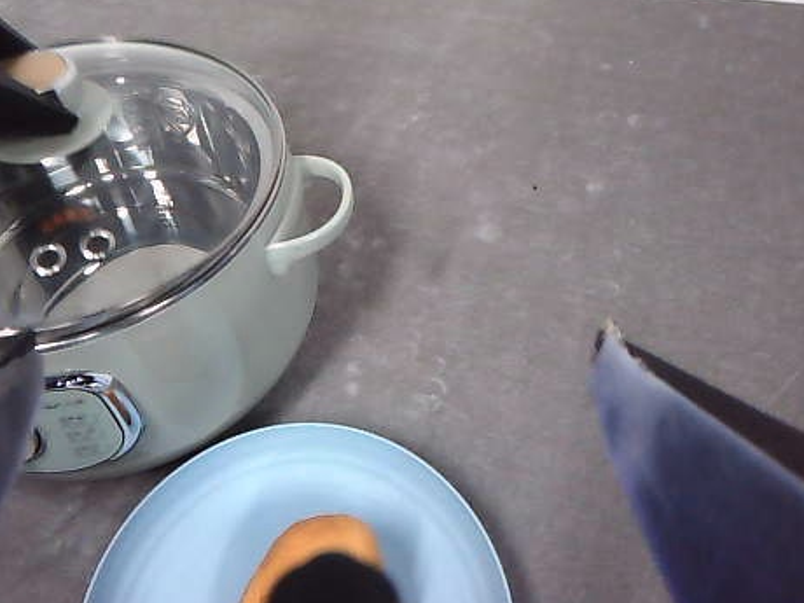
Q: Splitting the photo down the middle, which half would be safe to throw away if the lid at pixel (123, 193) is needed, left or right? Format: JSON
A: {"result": "right"}
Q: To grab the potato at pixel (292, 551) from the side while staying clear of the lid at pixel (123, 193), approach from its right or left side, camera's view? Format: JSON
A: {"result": "right"}
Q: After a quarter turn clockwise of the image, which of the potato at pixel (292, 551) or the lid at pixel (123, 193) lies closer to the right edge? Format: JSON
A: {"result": "the lid"}
